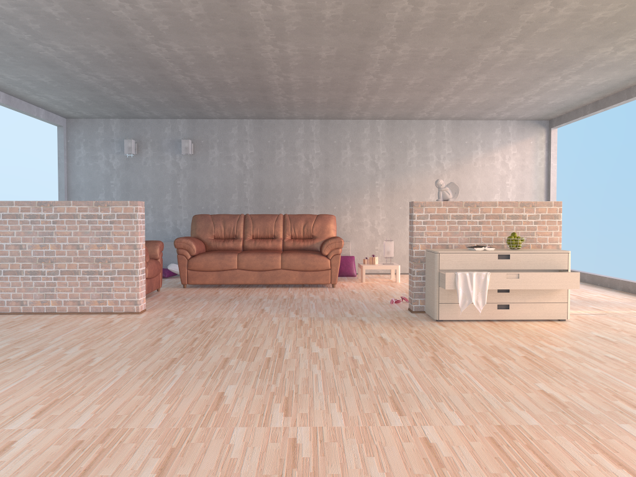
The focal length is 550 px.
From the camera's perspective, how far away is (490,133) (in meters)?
8.82

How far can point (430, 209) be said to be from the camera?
517 centimetres

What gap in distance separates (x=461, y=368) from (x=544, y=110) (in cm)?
593

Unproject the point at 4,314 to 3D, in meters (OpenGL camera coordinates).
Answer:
(-2.92, -0.71, -5.12)

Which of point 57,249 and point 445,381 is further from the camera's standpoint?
point 57,249

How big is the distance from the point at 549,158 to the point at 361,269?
3.69 metres

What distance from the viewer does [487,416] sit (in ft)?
8.14

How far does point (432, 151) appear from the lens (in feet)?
28.9

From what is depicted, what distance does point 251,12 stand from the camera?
4224mm

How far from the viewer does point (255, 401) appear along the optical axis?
106 inches

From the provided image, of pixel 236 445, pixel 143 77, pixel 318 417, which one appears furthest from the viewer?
pixel 143 77

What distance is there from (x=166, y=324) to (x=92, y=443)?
249cm

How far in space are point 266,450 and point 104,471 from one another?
58 cm

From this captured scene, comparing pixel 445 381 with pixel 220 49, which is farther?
pixel 220 49

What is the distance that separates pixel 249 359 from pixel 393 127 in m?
6.09

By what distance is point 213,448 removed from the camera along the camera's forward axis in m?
2.14

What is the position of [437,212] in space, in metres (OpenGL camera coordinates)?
(1.12, 0.25, -5.18)

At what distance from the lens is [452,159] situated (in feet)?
28.9

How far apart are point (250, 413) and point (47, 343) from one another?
215 cm

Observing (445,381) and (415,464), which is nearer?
(415,464)

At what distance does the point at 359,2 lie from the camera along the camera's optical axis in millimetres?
4018

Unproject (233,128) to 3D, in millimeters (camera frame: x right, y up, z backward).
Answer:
(-1344, 1748, -8734)

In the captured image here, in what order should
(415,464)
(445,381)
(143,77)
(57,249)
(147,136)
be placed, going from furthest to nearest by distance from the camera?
(147,136) > (143,77) > (57,249) > (445,381) > (415,464)
